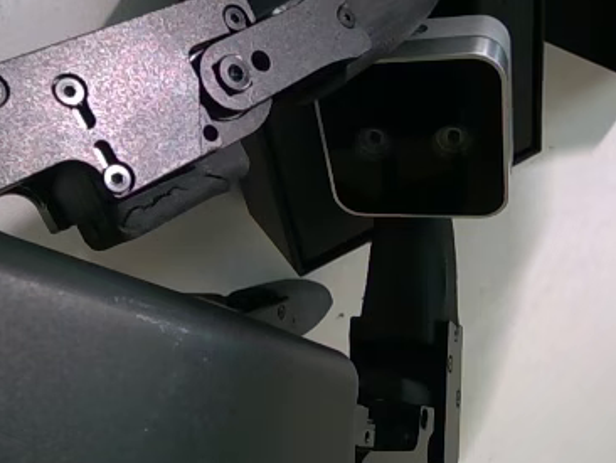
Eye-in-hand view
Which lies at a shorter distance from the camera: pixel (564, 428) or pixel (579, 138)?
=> pixel (579, 138)
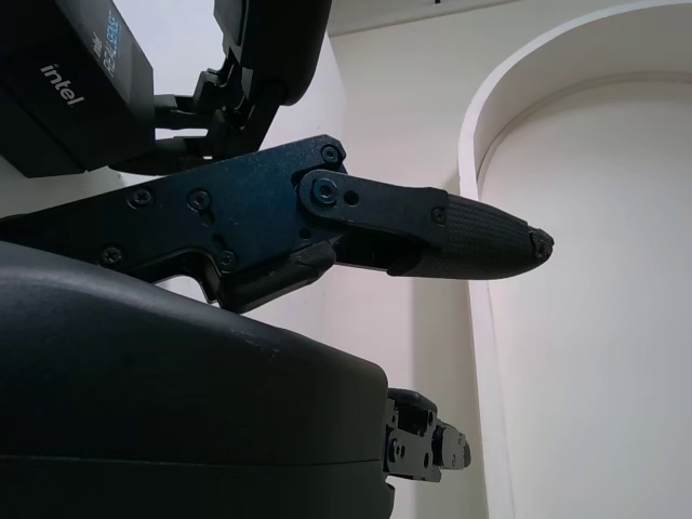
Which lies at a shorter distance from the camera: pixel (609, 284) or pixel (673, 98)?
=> pixel (609, 284)
